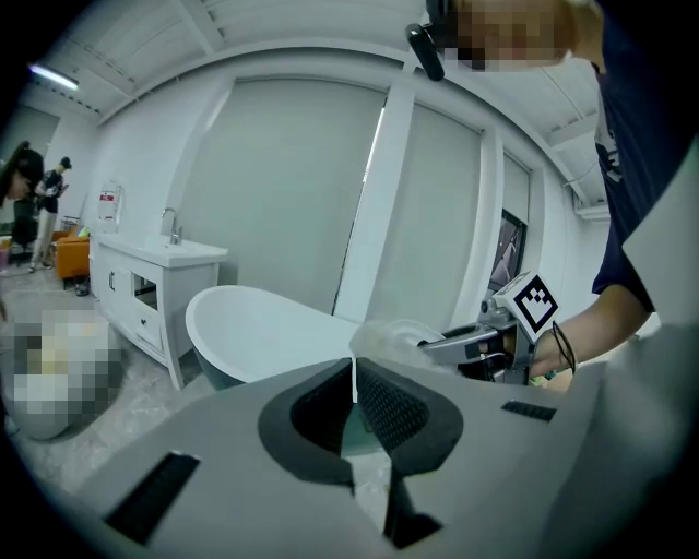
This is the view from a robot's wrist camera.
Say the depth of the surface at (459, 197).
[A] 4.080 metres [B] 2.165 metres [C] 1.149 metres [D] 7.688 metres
C
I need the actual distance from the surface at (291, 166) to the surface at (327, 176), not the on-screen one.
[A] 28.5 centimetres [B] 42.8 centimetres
A
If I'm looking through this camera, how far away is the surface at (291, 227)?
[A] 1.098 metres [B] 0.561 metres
A
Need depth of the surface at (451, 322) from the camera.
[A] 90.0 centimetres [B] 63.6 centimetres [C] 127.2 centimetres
C
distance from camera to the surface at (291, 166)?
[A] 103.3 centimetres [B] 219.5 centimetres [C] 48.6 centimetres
A
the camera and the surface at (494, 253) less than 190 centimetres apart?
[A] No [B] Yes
B
